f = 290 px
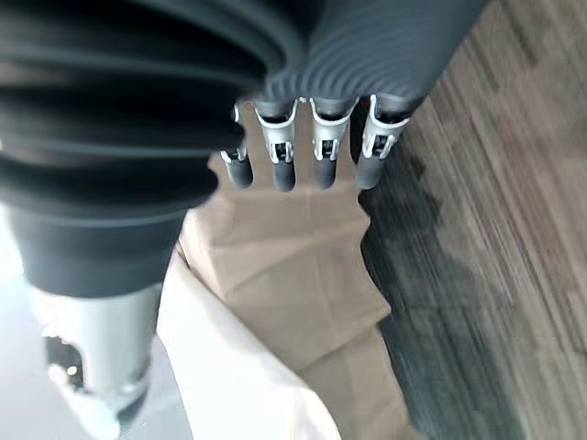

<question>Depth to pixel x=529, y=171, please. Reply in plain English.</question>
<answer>57.3 cm or so.</answer>
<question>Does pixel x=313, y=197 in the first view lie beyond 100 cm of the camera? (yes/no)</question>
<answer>no</answer>
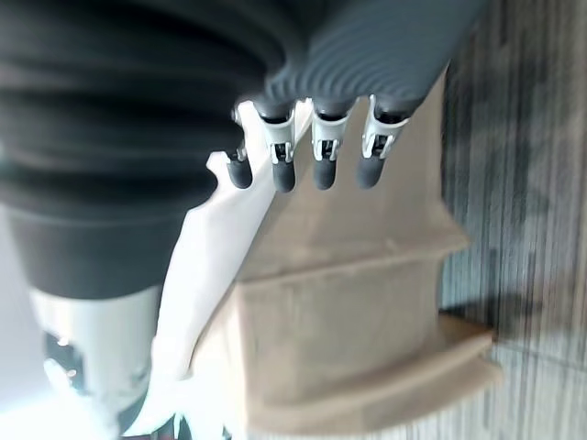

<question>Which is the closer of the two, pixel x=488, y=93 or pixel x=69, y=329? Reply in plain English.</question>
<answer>Pixel x=69, y=329 is nearer.</answer>
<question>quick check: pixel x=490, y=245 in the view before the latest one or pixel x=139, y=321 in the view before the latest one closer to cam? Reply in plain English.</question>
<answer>The closer one is pixel x=139, y=321 in the view before the latest one.</answer>
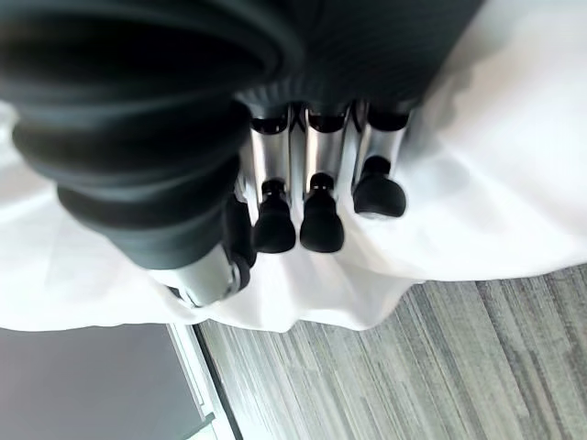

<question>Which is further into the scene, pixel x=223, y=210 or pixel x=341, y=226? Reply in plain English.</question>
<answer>Pixel x=341, y=226 is farther.</answer>
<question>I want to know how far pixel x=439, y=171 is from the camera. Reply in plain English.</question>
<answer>That's 12.4 cm.</answer>
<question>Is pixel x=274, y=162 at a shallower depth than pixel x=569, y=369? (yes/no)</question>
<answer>yes</answer>
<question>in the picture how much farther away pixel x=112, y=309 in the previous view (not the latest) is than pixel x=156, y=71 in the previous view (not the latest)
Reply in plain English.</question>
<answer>2.5 cm, approximately.</answer>
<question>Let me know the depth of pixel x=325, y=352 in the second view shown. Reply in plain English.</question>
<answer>36.0 cm, roughly.</answer>
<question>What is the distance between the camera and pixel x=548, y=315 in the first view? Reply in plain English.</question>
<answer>Somewhere near 60.1 cm.</answer>
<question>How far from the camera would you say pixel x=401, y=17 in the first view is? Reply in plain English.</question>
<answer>Its depth is about 7.2 cm.</answer>
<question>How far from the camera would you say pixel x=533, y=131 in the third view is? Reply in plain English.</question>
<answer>Its depth is about 9.7 cm.</answer>
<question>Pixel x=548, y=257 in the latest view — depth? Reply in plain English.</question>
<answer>Looks like 12.2 cm.</answer>
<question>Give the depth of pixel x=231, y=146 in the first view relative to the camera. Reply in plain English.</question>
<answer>I'd estimate 7.3 cm.</answer>
